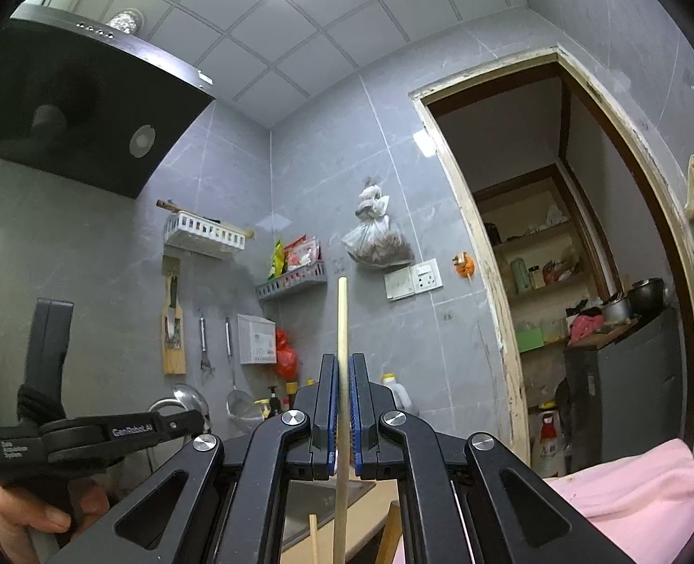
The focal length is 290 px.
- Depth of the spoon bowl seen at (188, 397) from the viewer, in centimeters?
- about 21.0 cm
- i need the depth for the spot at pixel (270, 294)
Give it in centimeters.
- about 99.3 cm
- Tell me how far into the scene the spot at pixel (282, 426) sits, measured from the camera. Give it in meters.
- about 0.072 m
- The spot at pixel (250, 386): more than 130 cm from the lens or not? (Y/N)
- N
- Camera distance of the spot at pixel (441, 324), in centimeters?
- about 76.1 cm
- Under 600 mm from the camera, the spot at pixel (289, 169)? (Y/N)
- N
